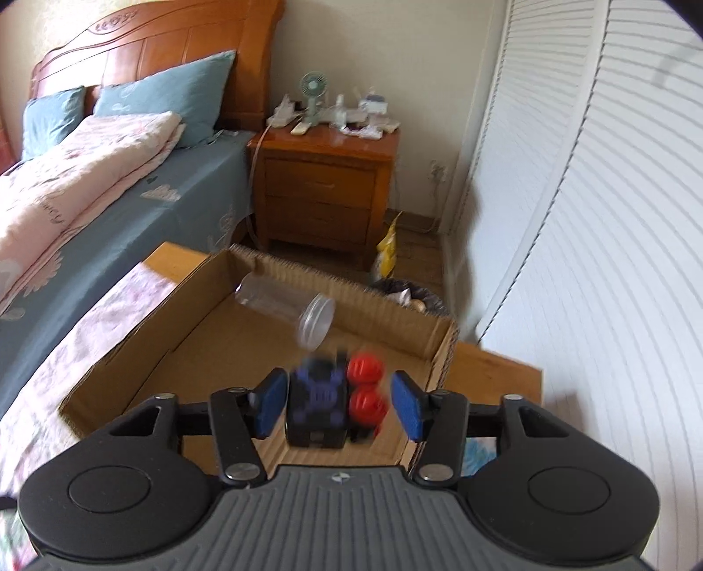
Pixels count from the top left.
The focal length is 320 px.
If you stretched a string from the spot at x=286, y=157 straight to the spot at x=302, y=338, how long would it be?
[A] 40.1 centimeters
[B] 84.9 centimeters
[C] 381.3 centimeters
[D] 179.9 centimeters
B

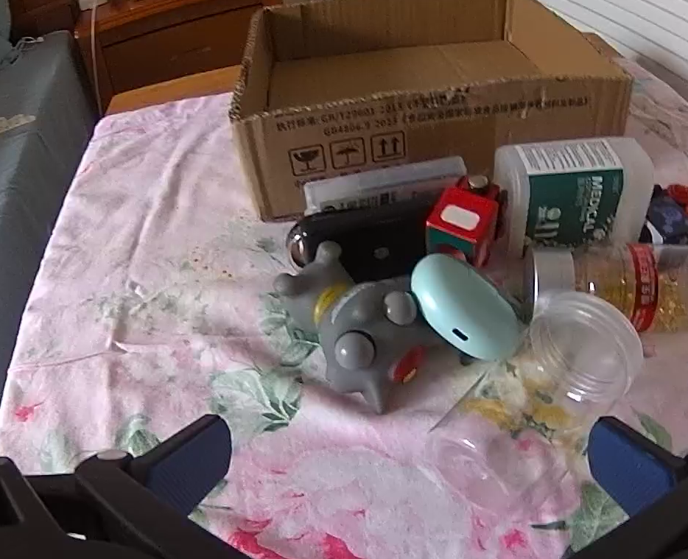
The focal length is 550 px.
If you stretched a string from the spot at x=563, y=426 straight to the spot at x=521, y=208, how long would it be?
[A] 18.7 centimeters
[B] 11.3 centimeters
B

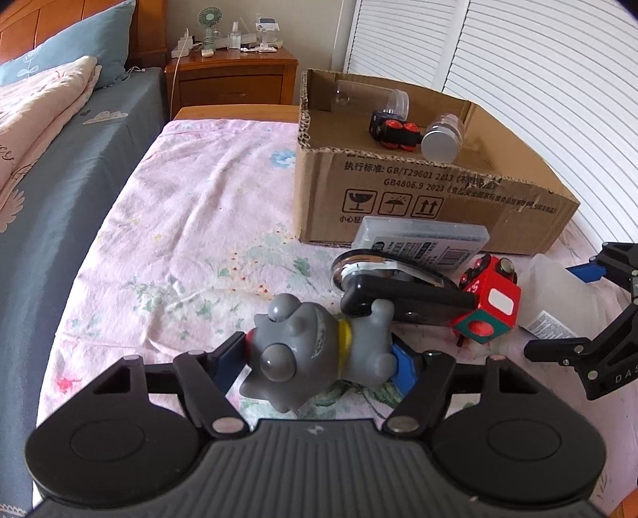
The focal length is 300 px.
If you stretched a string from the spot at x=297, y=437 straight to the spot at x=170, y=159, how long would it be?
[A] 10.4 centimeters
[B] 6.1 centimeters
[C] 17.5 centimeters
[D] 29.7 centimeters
D

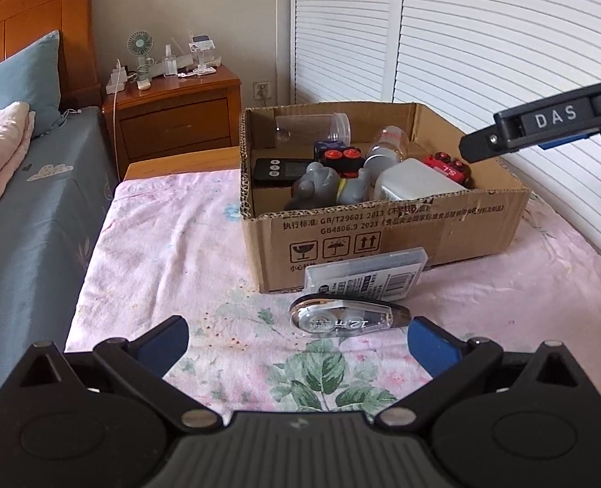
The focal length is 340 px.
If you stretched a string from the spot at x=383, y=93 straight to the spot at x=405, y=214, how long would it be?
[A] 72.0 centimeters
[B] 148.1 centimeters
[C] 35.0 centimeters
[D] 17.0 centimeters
A

